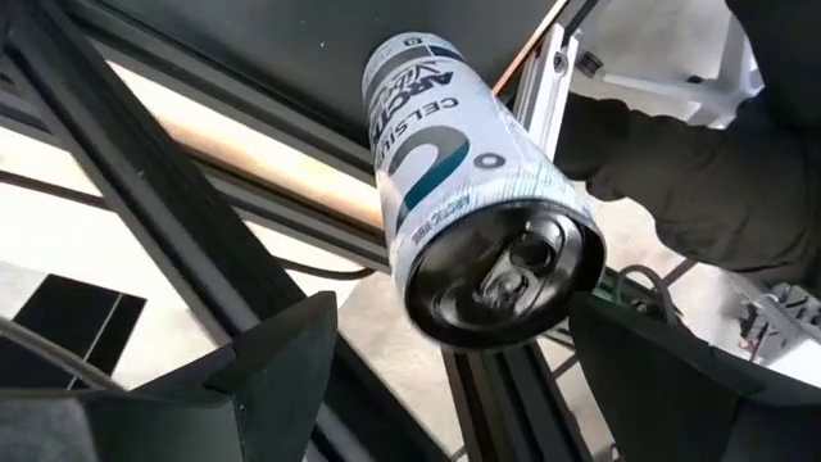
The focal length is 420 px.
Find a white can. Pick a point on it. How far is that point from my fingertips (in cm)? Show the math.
Where the fingertips would meet: at (453, 307), depth ≈ 11.0 cm
White can: at (468, 218), depth ≈ 9.6 cm
Ahead = object depth - fingertip depth = 9.6 - 11.0 = -1.4 cm
Right of the fingertips ≈ 0.2 cm
Down from the fingertips ≈ -2.3 cm
Straight-line distance = sqrt(ahead^2 + right^2 + down^2) = sqrt((-1.4)^2 + 0.2^2 + (-2.3)^2) = 2.7 cm
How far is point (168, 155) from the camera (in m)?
0.123
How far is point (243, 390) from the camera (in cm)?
6.1
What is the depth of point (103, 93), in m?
0.127
